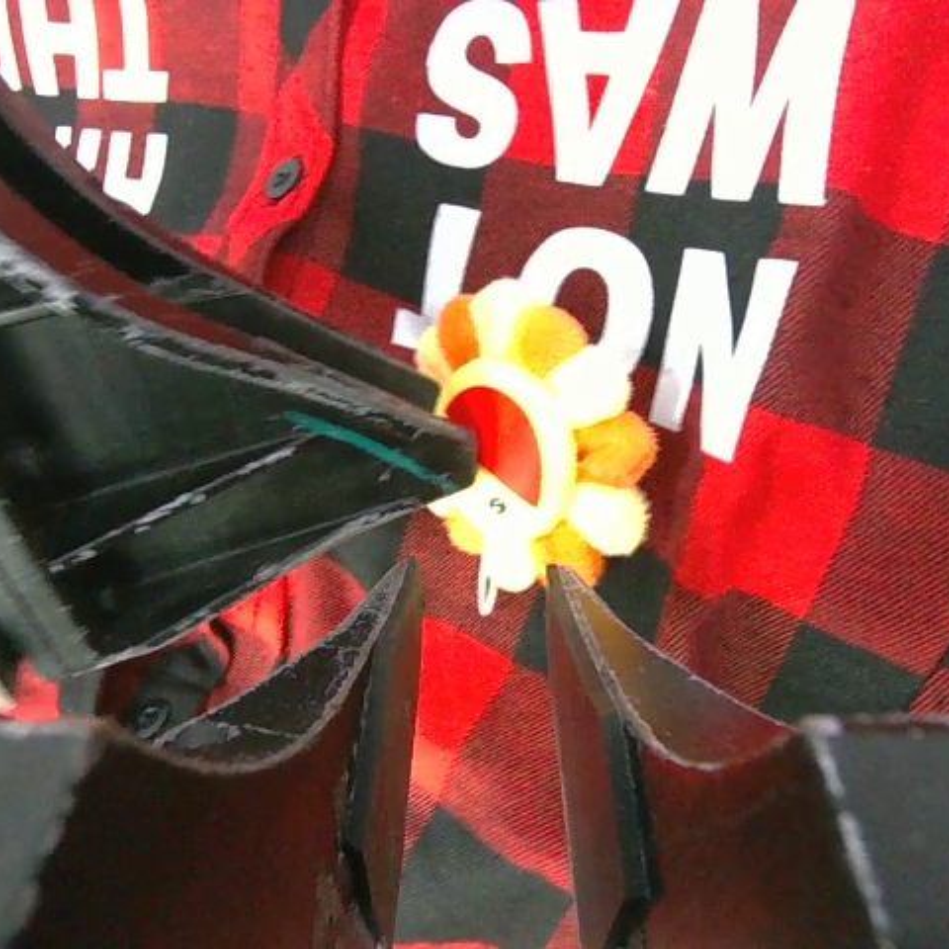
**What forward advance puts the fingertips level with the garment @ column 857, row 277, in centimetres?**
about 3.8 centimeters

**How far forward until the jaws are level with the black button @ column 285, row 178, in centimetres?**
about 11.2 centimeters

**Where's the garment @ column 857, row 277 relative to the claw, left or right?**
right

**How far laterally do the gripper fingers have to travel to be aligned with the black button @ column 285, row 178, in centimetres?**
5.3 centimeters left

